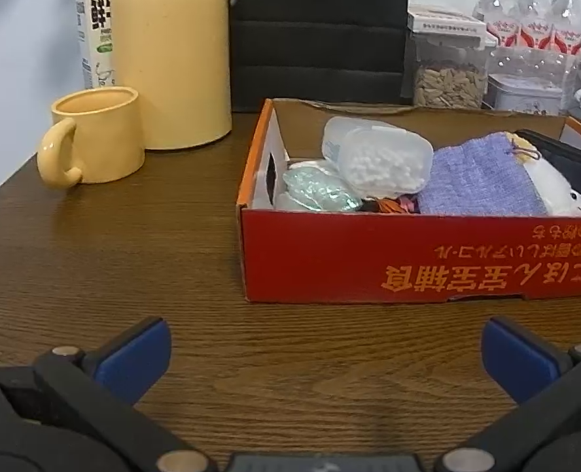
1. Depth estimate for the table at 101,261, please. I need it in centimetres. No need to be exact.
36cm
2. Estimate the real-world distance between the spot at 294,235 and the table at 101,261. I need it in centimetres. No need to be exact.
17cm
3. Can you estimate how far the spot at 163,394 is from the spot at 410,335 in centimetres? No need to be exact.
15cm
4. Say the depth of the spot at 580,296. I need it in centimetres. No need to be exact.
31cm
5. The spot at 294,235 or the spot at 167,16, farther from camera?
the spot at 167,16
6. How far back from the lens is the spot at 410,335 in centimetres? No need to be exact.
29cm
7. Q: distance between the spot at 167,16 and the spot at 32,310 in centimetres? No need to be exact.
33cm
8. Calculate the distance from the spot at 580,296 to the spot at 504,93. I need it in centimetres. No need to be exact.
40cm
